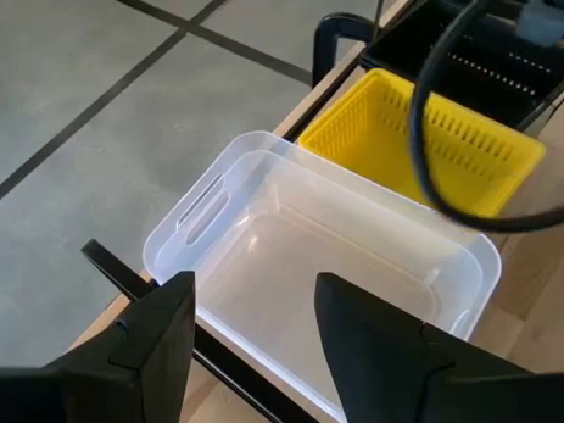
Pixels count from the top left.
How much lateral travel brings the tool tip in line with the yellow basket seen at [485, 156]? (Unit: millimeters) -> 219 mm right
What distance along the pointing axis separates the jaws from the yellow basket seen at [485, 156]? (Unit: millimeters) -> 252 mm
